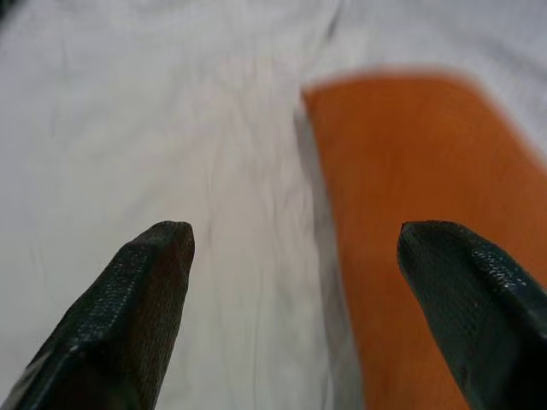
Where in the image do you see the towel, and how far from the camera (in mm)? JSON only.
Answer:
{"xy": [409, 171], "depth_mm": 290}

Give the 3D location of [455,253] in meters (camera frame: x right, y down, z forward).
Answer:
(0.039, 0.010, 0.075)

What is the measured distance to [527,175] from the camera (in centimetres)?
27.8

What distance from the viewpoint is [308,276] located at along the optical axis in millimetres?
329

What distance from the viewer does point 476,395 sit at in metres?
0.069

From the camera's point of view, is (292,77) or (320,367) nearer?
(320,367)

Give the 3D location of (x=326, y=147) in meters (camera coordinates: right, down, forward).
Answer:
(0.054, -0.063, 0.374)

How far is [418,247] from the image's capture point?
0.092 metres

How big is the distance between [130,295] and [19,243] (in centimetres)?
36.4

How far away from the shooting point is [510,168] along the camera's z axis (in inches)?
11.11

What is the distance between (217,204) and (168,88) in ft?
0.822

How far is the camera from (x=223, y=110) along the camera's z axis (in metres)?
0.495

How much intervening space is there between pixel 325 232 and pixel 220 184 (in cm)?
13.2

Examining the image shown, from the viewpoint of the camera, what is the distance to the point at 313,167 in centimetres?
42.7

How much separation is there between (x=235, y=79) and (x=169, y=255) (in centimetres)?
51.5

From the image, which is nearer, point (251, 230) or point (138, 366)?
point (138, 366)

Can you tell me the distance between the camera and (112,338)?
5.6 cm
